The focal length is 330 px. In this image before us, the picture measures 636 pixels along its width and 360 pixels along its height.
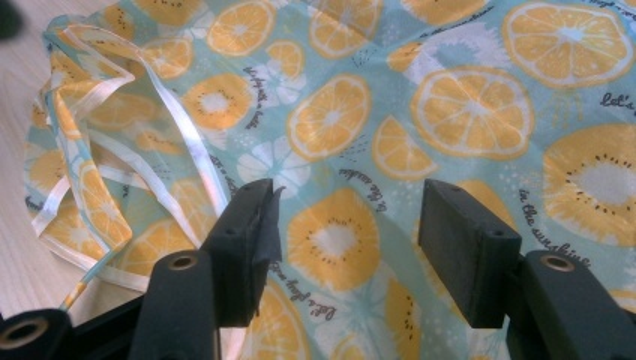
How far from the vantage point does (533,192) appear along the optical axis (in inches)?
6.70

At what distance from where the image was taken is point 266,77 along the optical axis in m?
0.22

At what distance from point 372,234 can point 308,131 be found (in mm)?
73

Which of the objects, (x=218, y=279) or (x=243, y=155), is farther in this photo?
(x=243, y=155)

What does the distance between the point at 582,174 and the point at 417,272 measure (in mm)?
106

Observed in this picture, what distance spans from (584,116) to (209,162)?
207mm

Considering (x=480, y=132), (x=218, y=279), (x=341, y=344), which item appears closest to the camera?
(x=218, y=279)

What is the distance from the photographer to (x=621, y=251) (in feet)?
0.48

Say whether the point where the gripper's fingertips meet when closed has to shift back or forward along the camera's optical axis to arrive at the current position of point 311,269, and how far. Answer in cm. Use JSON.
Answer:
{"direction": "forward", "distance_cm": 5.1}

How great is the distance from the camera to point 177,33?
0.778 feet

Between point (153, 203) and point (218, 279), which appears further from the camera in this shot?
point (153, 203)

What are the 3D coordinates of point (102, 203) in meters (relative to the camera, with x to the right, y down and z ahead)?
(-0.111, 0.012, 0.168)

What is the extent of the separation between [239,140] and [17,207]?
0.14m

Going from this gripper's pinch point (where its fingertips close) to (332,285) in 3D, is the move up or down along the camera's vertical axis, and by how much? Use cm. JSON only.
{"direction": "down", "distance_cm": 4.5}

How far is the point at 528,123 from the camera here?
0.597 feet

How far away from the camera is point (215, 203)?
175 mm

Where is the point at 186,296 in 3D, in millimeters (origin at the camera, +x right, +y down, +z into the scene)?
(-23, 20, 57)

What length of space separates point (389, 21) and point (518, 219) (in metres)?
0.14

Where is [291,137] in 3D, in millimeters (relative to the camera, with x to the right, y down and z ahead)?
(-15, -25, 197)

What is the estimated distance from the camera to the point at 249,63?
0.737ft

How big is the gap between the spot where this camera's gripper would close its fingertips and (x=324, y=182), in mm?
70

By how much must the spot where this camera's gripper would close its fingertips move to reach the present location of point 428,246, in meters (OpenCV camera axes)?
(0.025, 0.014, -0.014)

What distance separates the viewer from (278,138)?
197 millimetres

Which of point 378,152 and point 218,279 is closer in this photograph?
point 218,279

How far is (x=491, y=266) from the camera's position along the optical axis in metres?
0.07

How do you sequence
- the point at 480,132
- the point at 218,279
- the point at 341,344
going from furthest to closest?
the point at 480,132
the point at 341,344
the point at 218,279

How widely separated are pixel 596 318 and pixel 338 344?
10.2cm
